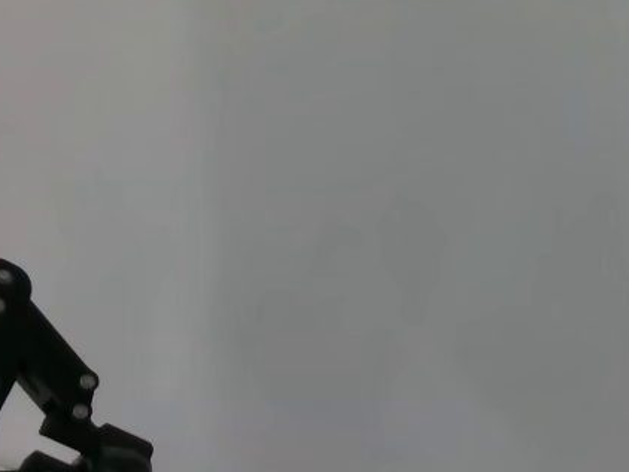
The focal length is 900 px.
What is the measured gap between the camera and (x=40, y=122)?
0.622m

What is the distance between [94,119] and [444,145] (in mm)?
258

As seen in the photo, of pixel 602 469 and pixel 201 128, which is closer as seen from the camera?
pixel 602 469

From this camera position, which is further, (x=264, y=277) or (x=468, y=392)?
(x=264, y=277)

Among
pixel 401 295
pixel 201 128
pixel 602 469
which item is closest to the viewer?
pixel 602 469

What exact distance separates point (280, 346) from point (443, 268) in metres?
0.126

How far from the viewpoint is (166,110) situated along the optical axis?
21.29 inches

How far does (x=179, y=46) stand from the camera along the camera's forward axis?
0.524 meters

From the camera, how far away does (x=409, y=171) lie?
1.436 feet

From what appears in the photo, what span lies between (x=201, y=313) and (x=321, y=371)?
0.095 m

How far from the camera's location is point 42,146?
626 millimetres

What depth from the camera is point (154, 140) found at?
55.3cm

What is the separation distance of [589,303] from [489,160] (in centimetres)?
7.8

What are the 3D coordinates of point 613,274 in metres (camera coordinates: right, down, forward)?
(0.128, 0.017, 0.381)

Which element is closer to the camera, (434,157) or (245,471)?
(434,157)

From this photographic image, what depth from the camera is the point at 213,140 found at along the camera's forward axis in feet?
1.707

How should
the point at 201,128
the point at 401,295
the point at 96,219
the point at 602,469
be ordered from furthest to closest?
the point at 96,219 > the point at 201,128 > the point at 401,295 > the point at 602,469

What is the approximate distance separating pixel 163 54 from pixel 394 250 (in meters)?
0.187

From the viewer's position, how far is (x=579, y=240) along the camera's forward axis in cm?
38.8

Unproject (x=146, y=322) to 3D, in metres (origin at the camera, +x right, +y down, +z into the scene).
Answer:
(-0.109, 0.056, 0.593)

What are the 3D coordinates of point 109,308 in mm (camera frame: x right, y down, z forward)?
(-137, 49, 615)

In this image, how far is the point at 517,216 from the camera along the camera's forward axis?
40.5cm

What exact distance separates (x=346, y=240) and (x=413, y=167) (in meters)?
0.059
